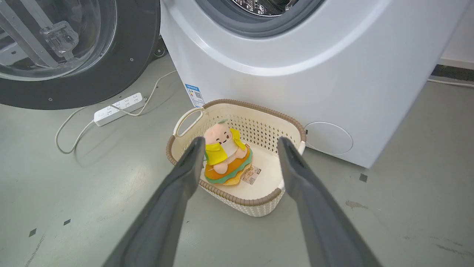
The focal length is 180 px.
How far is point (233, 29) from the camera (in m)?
0.401
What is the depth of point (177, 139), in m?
0.465
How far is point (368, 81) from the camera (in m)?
0.298
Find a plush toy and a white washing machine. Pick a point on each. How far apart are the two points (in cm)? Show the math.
Plush toy: pixel (227, 153), depth: about 44.2 cm
White washing machine: pixel (330, 60), depth: about 30.9 cm
Difference across the image: about 25.1 cm
Depth difference = 44.2 - 30.9 = 13.3 cm
Total distance = sqrt(difference across the image^2 + depth difference^2) = sqrt(25.1^2 + 13.3^2) = 28.4 cm
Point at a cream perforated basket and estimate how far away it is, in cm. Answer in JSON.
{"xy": [262, 124], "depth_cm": 49.9}
